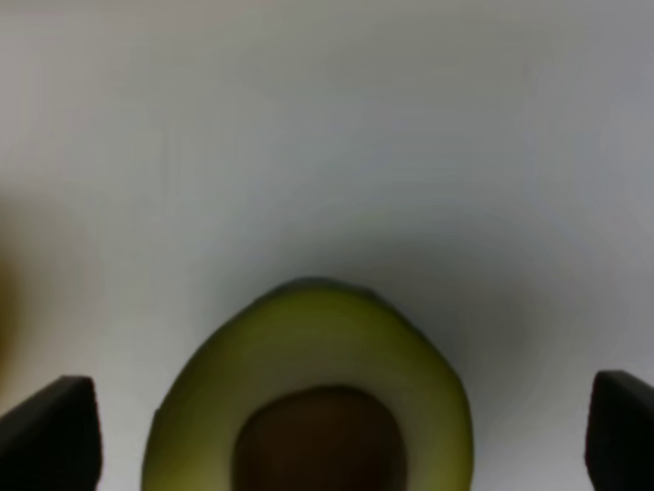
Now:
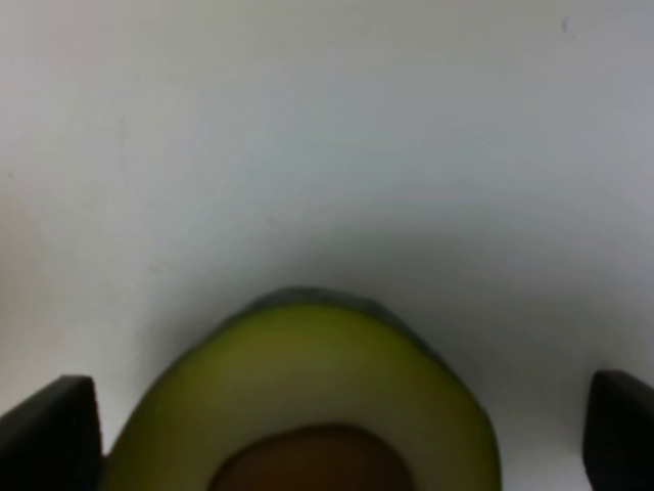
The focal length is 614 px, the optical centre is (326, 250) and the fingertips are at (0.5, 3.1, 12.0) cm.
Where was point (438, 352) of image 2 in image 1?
[421, 328]
